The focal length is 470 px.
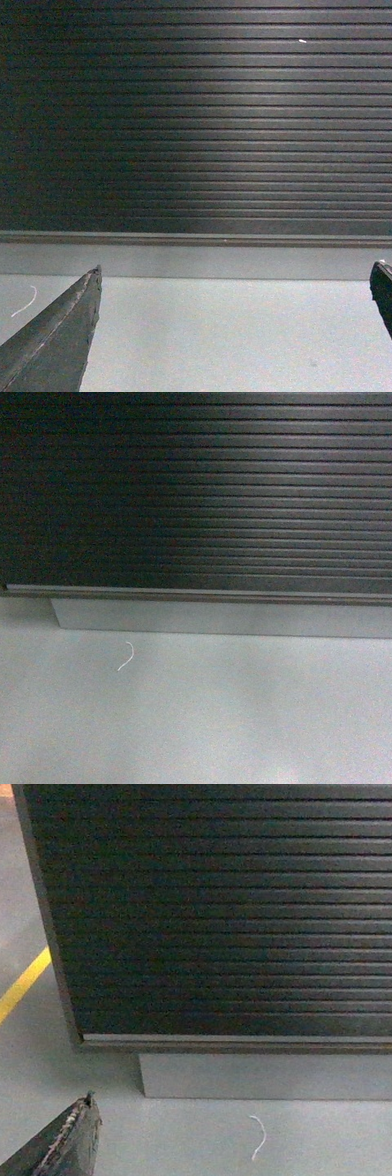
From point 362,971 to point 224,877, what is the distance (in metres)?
0.25

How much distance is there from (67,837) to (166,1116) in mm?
523

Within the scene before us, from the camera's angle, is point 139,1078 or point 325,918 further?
point 139,1078

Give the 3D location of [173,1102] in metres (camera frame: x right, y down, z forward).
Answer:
(-0.042, 0.241, 0.904)

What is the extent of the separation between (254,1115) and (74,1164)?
0.81m

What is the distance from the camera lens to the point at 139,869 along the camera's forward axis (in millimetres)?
655

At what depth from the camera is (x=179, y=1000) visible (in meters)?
0.75

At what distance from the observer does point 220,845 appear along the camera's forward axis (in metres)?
0.62

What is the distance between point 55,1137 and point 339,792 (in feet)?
1.98

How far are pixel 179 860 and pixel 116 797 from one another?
0.357 ft

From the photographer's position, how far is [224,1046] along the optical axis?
0.77 meters

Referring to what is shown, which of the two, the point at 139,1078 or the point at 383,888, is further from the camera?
the point at 139,1078

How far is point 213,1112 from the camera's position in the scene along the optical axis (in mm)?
872

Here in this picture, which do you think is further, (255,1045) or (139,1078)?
(139,1078)

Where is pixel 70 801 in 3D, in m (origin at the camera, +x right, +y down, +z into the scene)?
(-0.158, -0.228, 0.625)

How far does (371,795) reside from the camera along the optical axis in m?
0.58

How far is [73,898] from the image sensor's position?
2.229ft

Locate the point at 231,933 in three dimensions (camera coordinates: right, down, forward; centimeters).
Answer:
(5.2, -6.7, 67.2)

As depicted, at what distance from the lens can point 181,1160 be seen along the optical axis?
77.3 centimetres

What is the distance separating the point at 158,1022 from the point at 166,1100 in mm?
219

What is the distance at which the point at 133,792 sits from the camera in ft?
2.00
